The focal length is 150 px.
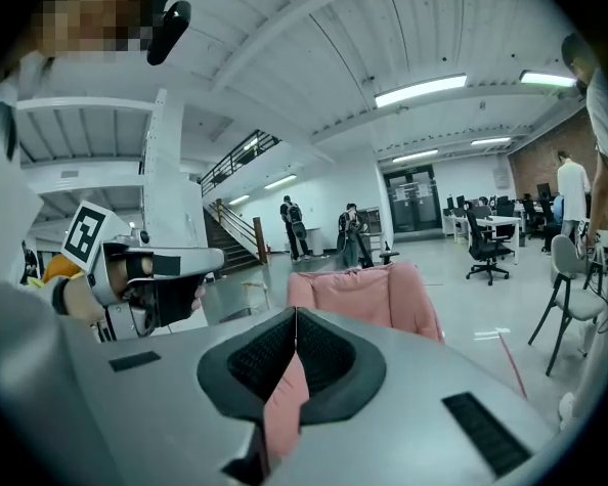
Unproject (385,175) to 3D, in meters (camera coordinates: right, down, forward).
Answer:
(2.784, -2.261, 4.628)

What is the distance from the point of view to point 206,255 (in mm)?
130

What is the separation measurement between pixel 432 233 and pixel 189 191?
6845 mm

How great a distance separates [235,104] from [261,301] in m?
2.23

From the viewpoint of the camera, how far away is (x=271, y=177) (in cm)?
437.3

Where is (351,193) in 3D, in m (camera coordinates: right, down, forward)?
(1.184, -1.206, 3.614)

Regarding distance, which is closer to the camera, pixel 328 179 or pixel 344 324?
pixel 344 324

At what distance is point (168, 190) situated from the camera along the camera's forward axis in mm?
837

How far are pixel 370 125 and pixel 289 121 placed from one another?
1.58 meters

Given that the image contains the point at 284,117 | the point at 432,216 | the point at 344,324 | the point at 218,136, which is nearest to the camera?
the point at 344,324

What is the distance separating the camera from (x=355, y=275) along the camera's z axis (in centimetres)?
71.8

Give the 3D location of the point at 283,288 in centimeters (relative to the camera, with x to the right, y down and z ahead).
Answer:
(-32.6, 71.1, 236.8)

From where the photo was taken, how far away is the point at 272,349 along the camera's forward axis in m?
0.08

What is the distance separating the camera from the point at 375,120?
195.6 cm

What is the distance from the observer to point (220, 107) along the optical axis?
49.02 inches

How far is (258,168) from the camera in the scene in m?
3.77

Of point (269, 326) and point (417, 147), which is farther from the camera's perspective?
point (417, 147)

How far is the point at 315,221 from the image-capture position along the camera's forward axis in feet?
13.70

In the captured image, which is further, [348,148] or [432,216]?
[432,216]

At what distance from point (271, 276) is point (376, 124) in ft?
11.92

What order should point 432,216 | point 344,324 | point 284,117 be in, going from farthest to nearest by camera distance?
point 432,216, point 284,117, point 344,324

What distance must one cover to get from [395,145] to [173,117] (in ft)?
14.85

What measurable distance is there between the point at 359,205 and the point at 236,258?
11.095 feet
